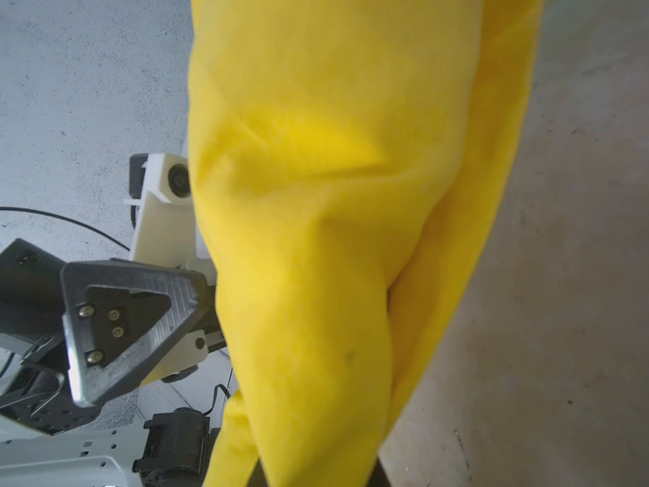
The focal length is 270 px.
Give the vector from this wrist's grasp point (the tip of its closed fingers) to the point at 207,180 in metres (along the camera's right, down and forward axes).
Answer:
(-0.028, -0.067, -0.034)

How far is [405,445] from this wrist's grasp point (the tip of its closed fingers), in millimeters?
106

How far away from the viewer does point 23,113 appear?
1.681 feet

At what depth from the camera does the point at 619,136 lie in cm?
11.0

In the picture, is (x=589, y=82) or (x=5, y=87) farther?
(x=5, y=87)

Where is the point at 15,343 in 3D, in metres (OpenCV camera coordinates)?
(-0.222, 0.067, 0.189)

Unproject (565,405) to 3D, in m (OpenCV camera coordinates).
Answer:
(0.093, 0.058, 0.105)

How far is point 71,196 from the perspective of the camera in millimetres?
560

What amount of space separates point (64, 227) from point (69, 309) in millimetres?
626

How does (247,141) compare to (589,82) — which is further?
(589,82)

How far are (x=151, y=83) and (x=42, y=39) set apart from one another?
0.584 feet

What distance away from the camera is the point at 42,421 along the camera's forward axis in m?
0.191

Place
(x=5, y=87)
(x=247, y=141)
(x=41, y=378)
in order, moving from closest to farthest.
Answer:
(x=247, y=141)
(x=41, y=378)
(x=5, y=87)

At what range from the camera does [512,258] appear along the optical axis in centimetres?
13.5

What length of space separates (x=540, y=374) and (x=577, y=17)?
0.154 meters

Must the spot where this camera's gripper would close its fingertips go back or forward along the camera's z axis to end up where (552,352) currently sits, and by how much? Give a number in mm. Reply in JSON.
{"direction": "forward", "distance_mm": 20}

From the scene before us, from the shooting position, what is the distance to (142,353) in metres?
0.125

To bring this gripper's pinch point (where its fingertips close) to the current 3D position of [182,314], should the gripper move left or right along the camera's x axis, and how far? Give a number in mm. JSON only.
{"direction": "left", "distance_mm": 68}

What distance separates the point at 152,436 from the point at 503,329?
1.398ft

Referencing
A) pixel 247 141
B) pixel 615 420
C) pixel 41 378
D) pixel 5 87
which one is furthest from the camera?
pixel 5 87

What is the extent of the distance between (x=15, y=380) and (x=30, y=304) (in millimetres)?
73

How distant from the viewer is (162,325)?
0.125 m

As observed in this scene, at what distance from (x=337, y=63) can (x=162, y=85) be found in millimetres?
705

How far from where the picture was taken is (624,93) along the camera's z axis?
11.2cm

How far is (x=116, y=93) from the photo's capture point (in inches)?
22.14

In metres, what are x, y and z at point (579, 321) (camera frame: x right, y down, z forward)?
(0.099, 0.028, 0.108)

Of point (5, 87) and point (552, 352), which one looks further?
point (5, 87)
